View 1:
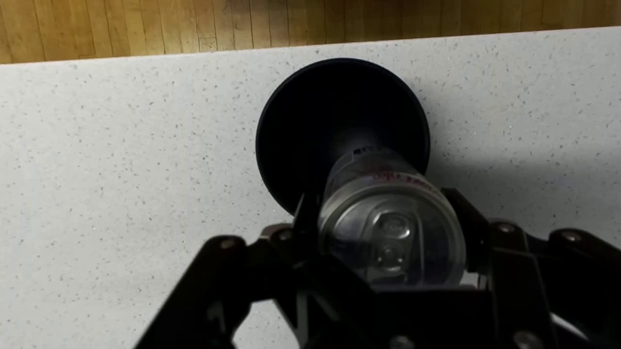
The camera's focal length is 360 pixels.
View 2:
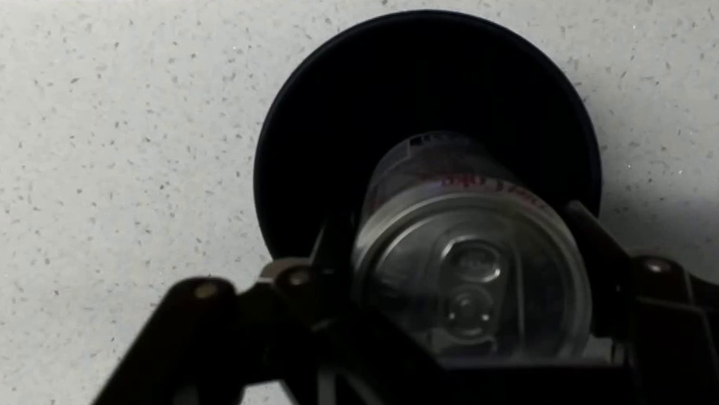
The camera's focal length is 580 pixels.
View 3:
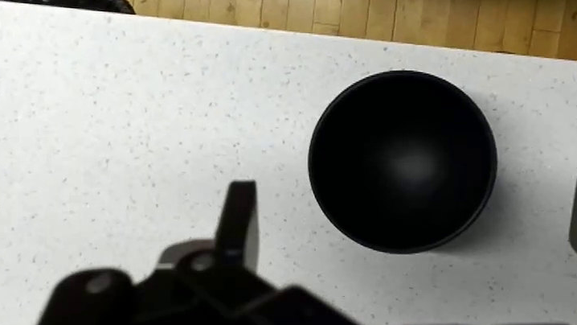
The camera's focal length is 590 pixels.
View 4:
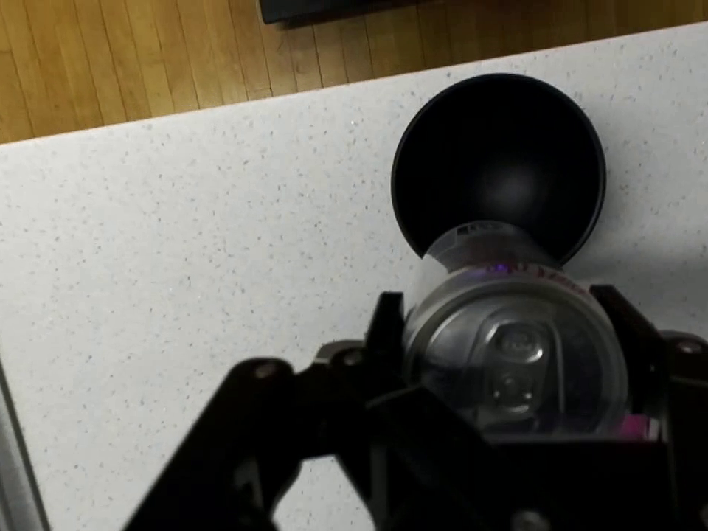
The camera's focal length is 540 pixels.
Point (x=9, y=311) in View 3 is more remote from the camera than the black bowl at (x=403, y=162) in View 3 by 7 centimeters.
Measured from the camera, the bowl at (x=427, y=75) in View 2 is 22 centimeters away.
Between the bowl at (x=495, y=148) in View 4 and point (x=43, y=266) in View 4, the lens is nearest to the bowl at (x=495, y=148) in View 4.
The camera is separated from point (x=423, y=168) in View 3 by 44 centimeters.
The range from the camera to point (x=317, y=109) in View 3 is 45 centimeters.
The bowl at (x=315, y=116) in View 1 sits 28 centimeters from the camera.
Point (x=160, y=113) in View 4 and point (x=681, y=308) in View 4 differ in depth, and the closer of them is point (x=681, y=308) in View 4.
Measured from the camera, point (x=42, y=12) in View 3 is 46 centimeters away.
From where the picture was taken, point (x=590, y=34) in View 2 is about 25 centimeters away.
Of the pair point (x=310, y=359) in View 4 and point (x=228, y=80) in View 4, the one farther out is point (x=228, y=80) in View 4.
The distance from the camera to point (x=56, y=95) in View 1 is 32 centimeters.
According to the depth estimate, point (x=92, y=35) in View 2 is 27 centimeters from the camera.
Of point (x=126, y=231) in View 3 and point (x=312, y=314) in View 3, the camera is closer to point (x=312, y=314) in View 3.
